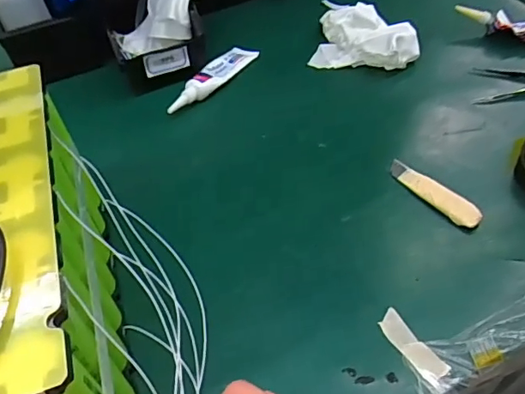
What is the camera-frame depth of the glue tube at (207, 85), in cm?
58.6
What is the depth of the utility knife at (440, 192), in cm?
46.1
